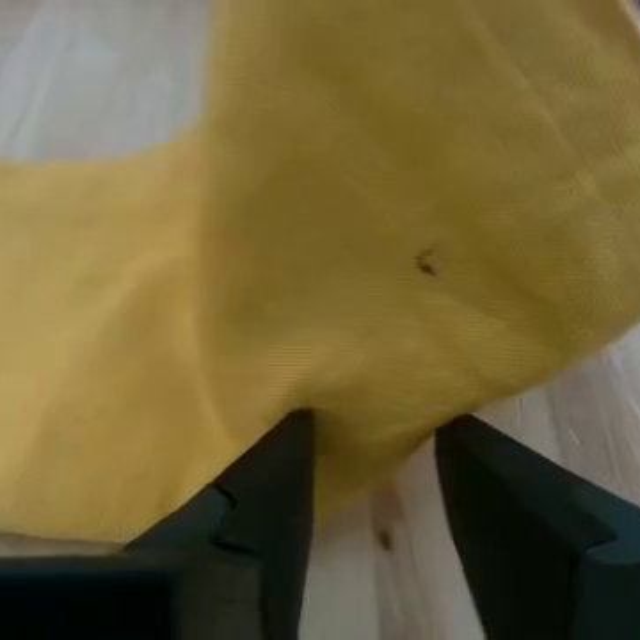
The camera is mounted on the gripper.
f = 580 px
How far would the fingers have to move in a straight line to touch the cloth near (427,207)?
0.044 meters
